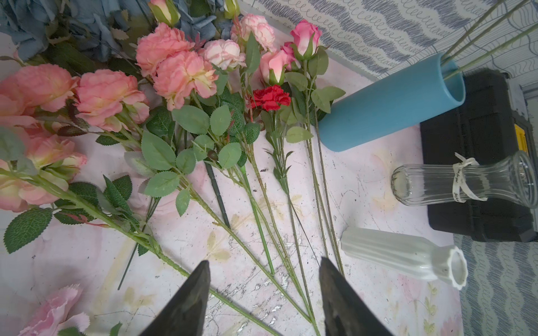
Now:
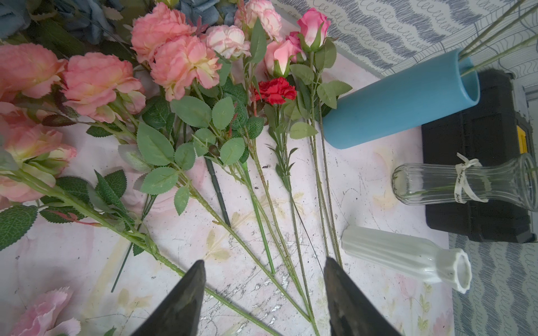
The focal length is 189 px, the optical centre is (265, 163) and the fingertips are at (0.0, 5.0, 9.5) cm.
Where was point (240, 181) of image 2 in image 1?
[238, 184]
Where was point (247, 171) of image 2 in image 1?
[245, 174]
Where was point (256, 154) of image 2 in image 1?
[254, 158]
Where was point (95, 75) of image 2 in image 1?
[104, 89]
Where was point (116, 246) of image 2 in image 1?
[123, 246]
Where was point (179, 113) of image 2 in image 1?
[179, 121]
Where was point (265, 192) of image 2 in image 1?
[263, 194]
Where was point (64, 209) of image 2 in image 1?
[76, 211]
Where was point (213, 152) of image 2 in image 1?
[212, 157]
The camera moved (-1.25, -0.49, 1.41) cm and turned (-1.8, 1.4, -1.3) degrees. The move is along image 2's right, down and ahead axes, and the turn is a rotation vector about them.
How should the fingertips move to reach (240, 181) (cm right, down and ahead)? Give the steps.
In image 1: (238, 184)
Lens distortion: small
Corrected for the turn = (238, 184) rotated by (1.8, -1.4, 1.3) degrees = (233, 177)
Disparity in x = 233 - 240 = -7 px, too small to triangulate
Depth by eye ~ 27.4 cm
Right of the camera ~ -3.6 cm
Down from the camera ~ 2.4 cm
Offset = (right, down, depth) - fingertips = (-3.6, 2.4, 27.4) - (0.0, 5.0, 9.5) = (-3.6, -2.6, 17.9) cm
Between the fingers? no
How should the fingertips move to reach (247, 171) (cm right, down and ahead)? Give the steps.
In image 1: (245, 174)
Lens distortion: small
Corrected for the turn = (245, 174) rotated by (1.8, -1.4, 1.3) degrees = (240, 168)
Disparity in x = 240 - 247 = -7 px, too small to triangulate
Depth by eye ~ 30.9 cm
Right of the camera = (x - centre x) * depth / focal length = (247 - 265) * 30.9 / 189 = -2.9 cm
Down from the camera = (y - centre y) * depth / focal length = (171 - 163) * 30.9 / 189 = 1.3 cm
Offset = (right, down, depth) - fingertips = (-2.9, 1.3, 30.9) - (0.0, 5.0, 9.5) = (-2.9, -3.7, 21.4) cm
Between the fingers? no
